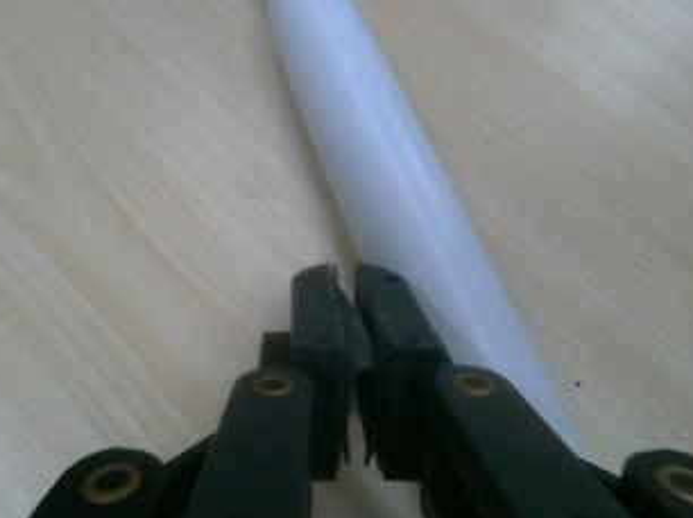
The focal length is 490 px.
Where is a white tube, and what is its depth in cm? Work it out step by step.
Location: (413, 236)
Endpoints: (361, 257), (460, 207)
Size in pixels = √((460 − 361)² + (257 − 207)²) = 111 px
True size ≈ 2.2 cm
Depth = focal length × true size ÷ size in pixels = 490 × 2.2 ÷ 111 = 9.7 cm
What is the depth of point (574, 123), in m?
0.139
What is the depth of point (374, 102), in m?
0.102
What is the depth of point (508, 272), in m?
0.124
